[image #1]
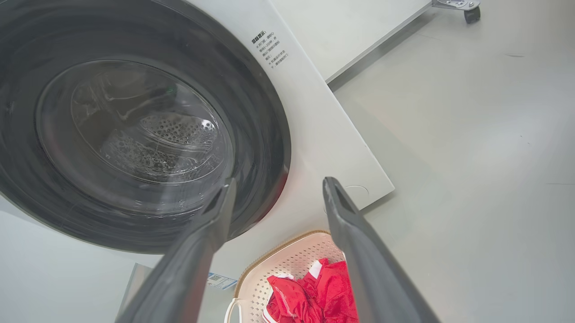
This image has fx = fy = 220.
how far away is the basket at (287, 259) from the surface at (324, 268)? 10.1 centimetres.
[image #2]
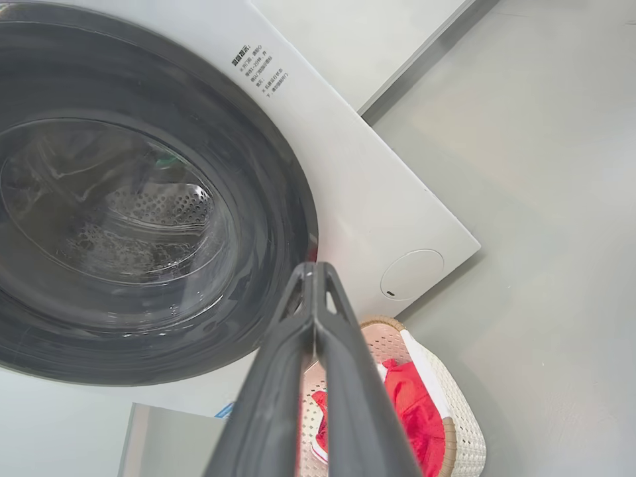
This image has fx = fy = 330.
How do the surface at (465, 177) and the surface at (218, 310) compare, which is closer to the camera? The surface at (218, 310).
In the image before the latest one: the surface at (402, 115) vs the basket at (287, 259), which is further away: The surface at (402, 115).
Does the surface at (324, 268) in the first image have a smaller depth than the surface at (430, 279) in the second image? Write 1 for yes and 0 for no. 1
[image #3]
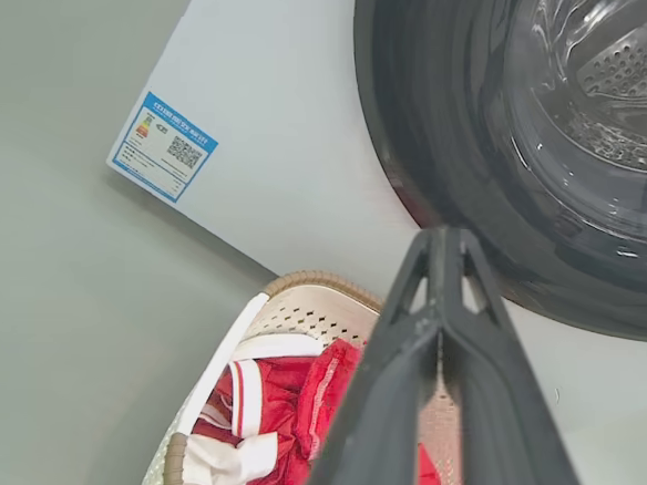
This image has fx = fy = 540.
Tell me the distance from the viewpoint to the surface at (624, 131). 38.3 centimetres.
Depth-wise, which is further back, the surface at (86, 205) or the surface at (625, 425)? The surface at (625, 425).
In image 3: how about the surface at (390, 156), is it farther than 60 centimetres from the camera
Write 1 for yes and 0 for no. 0
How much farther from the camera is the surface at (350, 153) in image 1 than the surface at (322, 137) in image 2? 6.8 centimetres.
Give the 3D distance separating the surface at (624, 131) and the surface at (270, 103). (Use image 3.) 28.4 centimetres.
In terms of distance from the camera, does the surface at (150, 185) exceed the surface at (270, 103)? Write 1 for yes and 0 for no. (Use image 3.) 1
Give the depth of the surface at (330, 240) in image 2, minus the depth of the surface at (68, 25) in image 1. 21.3 centimetres.
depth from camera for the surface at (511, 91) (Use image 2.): 73.0 centimetres.
